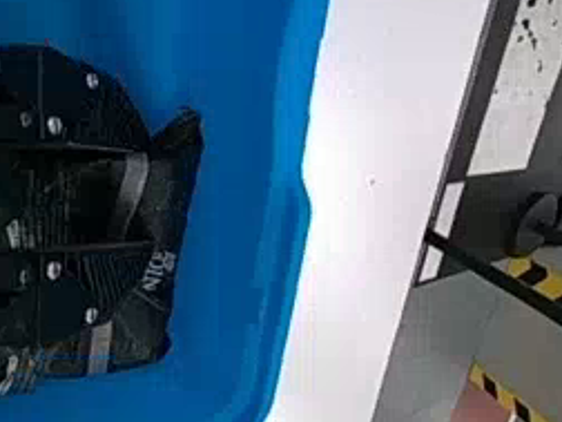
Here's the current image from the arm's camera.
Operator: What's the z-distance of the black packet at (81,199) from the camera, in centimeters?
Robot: About 19.0 centimeters from the camera.
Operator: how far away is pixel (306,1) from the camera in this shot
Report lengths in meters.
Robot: It's 0.145 meters away.
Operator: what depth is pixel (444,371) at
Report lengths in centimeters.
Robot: Looks like 233.1 centimeters.
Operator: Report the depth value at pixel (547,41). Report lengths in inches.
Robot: Roughly 64.9 inches.
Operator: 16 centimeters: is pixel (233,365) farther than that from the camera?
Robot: Yes.
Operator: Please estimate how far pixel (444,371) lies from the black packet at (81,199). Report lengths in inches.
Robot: About 96.2 inches, straight-line.
